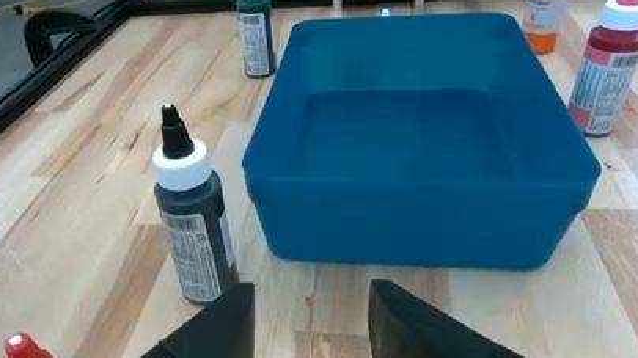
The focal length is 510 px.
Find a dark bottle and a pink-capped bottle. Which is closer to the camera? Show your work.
Dark bottle: pixel (187, 189), depth: about 25.2 cm
Pink-capped bottle: pixel (616, 40), depth: about 34.7 cm
Depths: 25.2 < 34.7
Answer: dark bottle
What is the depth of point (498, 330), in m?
0.264
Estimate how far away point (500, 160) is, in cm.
37.6
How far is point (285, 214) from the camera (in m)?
0.301
